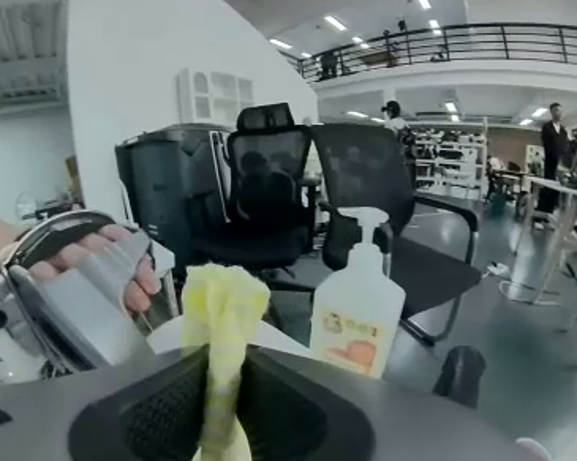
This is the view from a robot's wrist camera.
nearer of the cloth seen at [223, 344] and pixel [427, 202] = The cloth seen at [223, 344]
pixel [310, 160] distance from viewpoint = 1.35 metres
the cloth seen at [223, 344] to pixel [293, 157] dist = 1.31 metres
nearer of pixel [279, 256] and pixel [293, 157] = Pixel [279, 256]
pixel [432, 224] depth estimate = 3.08 metres
